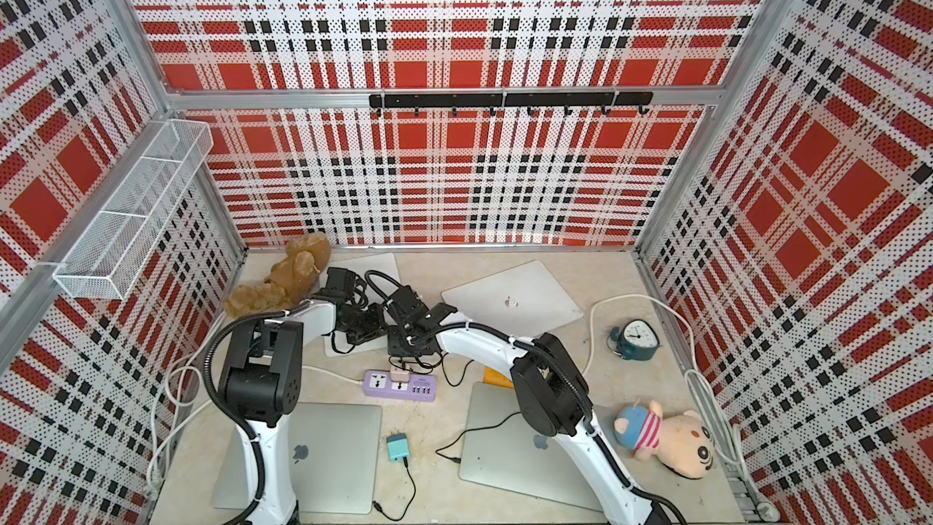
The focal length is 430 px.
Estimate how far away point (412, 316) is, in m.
0.817
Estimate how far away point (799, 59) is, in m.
0.755
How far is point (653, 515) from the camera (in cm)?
65.5
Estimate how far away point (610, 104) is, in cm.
90.5
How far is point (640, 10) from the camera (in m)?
0.804
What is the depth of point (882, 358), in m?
0.627
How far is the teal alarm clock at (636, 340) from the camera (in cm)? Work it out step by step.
Physical size ≈ 10.1 cm
Edge pixels: (617, 351), (654, 329)
Size in the image = √((654 - 617)² + (351 - 329)²) = 43 px
Depth = focal length · physical size / size in the image = 430 · 10.1 / 43 = 101.0 cm
